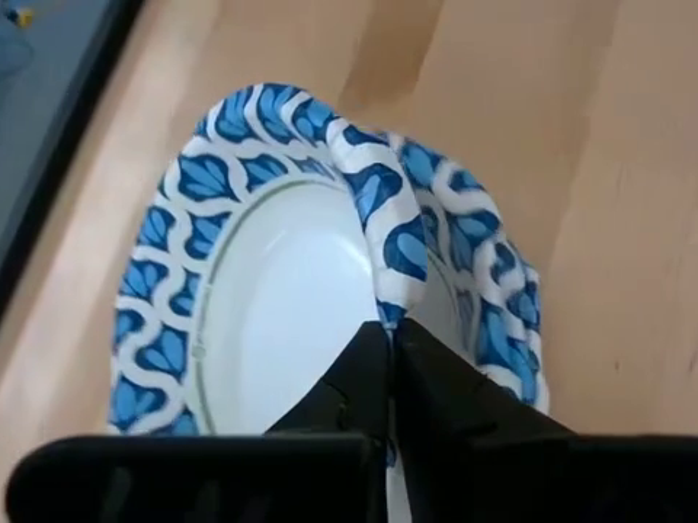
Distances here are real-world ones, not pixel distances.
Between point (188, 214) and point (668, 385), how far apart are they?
8.27 inches

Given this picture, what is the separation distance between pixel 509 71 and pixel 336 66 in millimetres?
109

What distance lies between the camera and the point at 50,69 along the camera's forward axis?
2200mm

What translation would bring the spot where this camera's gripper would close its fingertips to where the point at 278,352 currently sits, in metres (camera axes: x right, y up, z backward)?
(-0.036, -0.016, -0.076)

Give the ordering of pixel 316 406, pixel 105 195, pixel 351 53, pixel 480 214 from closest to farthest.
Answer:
pixel 316 406 < pixel 480 214 < pixel 351 53 < pixel 105 195

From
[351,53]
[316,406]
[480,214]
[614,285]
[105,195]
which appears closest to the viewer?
[316,406]

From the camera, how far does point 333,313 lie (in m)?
0.172

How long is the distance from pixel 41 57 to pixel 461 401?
2.874 m

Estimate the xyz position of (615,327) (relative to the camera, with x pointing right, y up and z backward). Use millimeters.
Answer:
(113, -28, -200)

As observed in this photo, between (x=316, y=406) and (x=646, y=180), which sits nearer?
(x=316, y=406)

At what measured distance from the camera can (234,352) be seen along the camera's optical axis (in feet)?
0.650

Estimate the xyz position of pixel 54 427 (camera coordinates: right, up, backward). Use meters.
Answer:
(-0.202, -0.114, -0.313)

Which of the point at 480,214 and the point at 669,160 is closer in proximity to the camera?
the point at 480,214

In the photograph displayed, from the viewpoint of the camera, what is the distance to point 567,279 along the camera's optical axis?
213 millimetres

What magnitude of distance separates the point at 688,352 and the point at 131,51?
0.445 m

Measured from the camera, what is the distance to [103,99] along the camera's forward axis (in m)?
0.398

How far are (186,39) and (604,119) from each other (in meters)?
0.312

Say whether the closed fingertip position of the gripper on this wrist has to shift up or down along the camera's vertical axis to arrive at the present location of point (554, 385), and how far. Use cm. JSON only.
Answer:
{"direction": "down", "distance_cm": 3.3}

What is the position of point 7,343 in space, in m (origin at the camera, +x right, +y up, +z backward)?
(-0.268, -0.065, -0.359)

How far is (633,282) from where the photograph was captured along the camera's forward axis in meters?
0.202

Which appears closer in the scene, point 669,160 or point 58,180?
point 669,160

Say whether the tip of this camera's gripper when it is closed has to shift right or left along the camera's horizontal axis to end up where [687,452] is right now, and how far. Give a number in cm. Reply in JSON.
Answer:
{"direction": "right", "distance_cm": 1.8}

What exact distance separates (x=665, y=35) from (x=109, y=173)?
14.54 inches

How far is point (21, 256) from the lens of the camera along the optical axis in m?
0.374

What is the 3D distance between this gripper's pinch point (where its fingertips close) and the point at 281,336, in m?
0.084

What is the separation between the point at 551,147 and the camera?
9.20 inches

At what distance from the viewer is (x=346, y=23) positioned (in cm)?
31.0
